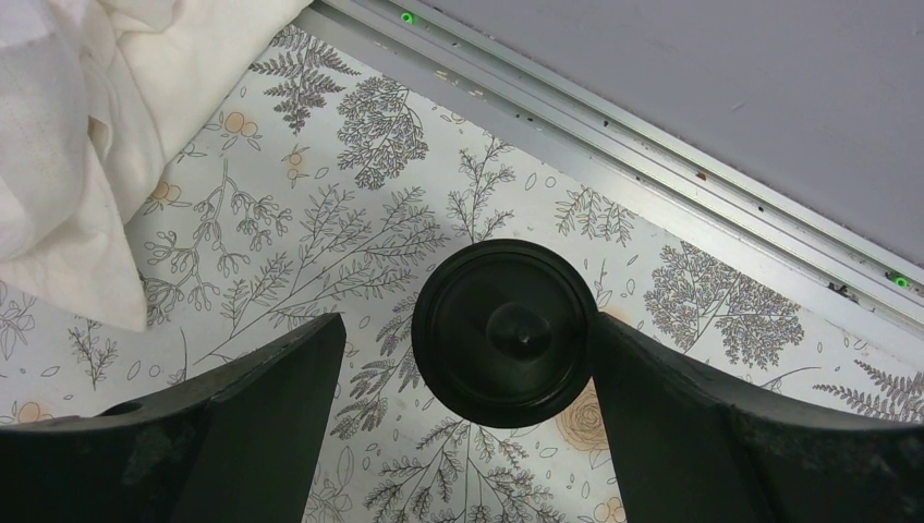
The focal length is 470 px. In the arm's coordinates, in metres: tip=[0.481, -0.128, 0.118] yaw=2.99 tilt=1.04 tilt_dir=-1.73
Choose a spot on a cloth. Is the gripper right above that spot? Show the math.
Cloth: at (123, 68)
Spot straight below the gripper: (464, 324)
Gap right in the picture ≈ -0.186 m
Gap up in the picture ≈ 0.143 m
Picture right, in the arm's axes = (cos(yaw), sin(yaw)) = (cos(2.99), sin(2.99)) = (-0.989, 0.151)
Picture up, in the arm's axes = (-sin(yaw), cos(yaw)) = (-0.151, -0.989)
Move = gap right × picture right + gap up × picture up = -0.186 × (-0.989, 0.151) + 0.143 × (-0.151, -0.989) = (0.162, -0.170) m
Target = tip + move = (0.481, -0.128) + (0.162, -0.170) = (0.643, -0.298) m
Distance to move = √(0.162² + (-0.170)²) = 0.235 m
Lined up (within 0.02 m)? 0.235 ≥ 0.02, so no
